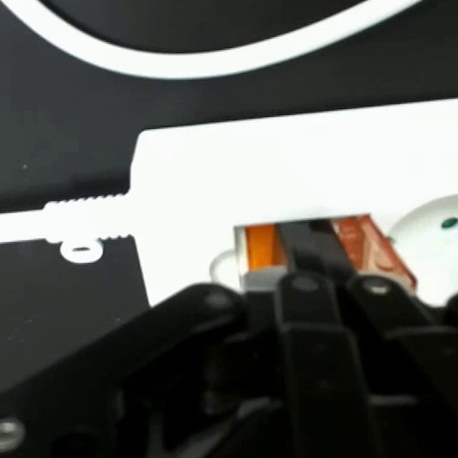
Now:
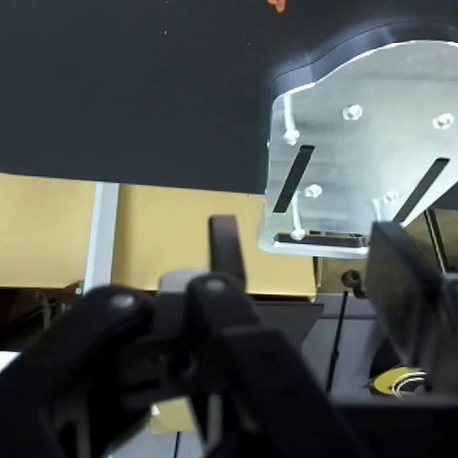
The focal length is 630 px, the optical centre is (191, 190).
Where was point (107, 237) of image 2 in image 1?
out of view
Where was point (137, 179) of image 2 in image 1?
out of view
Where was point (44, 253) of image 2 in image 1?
out of view
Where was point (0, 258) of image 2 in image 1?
out of view
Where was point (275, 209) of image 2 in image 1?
out of view
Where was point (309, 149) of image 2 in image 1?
out of view
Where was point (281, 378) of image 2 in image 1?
on the gripper
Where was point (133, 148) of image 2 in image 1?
out of view
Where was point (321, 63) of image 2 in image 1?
out of view
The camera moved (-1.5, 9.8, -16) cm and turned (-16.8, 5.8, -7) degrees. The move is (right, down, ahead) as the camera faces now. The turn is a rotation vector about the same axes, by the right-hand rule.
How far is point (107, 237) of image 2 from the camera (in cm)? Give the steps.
In image 1: out of view, so can't triangulate
Depth by eye: about 126.5 cm
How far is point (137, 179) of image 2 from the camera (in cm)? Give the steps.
In image 1: out of view, so can't triangulate
Depth by eye: about 56.6 cm
